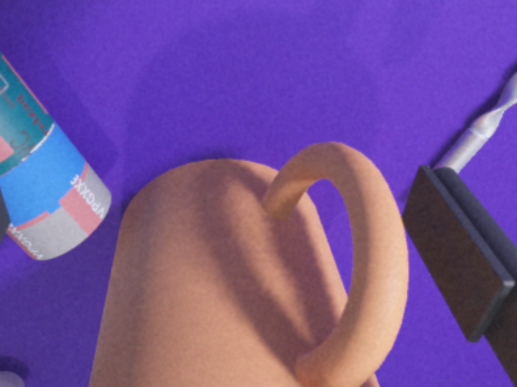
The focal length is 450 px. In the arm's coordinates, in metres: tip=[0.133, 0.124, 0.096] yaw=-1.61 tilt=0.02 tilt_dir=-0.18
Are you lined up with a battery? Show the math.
Battery: at (8, 137)
Spot straight below the gripper: (203, 110)
Offset right in the picture: about -0.052 m
Offset up in the picture: about 0.007 m (measured parallel to the ground, though from here the point appears below the landing spot)
Picture right, in the arm's axes = (cos(yaw), sin(yaw)) = (cos(-1.61), sin(-1.61)) = (-0.039, -0.999)
Picture up, in the arm's axes = (-sin(yaw), cos(yaw)) = (0.999, -0.039)
Move = offset right * picture right + offset up * picture up = -0.052 * (-0.039, -0.999) + 0.007 * (0.999, -0.039) = (0.009, 0.052) m
Goal = tip + move = (0.133, 0.124) + (0.009, 0.052) = (0.142, 0.176) m
Length of the move = sqrt(0.009^2 + 0.052^2) = 0.053 m
Lined up (within 0.02 m)? 0.053 >= 0.02, so no
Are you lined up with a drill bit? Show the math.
Drill bit: at (505, 100)
Spot straight below the gripper: (203, 110)
Offset right in the picture: about 0.095 m
Offset up in the picture: about 0.006 m
Picture right, in the arm's axes = (cos(yaw), sin(yaw)) = (cos(-1.61), sin(-1.61)) = (-0.039, -0.999)
Picture up, in the arm's axes = (-sin(yaw), cos(yaw)) = (0.999, -0.039)
Move = offset right * picture right + offset up * picture up = 0.095 * (-0.039, -0.999) + 0.006 * (0.999, -0.039) = (0.002, -0.095) m
Goal = tip + move = (0.133, 0.124) + (0.002, -0.095) = (0.135, 0.029) m
Length of the move = sqrt(0.002^2 + (-0.095)^2) = 0.095 m
Lined up (within 0.02 m)? 0.095 >= 0.02, so no
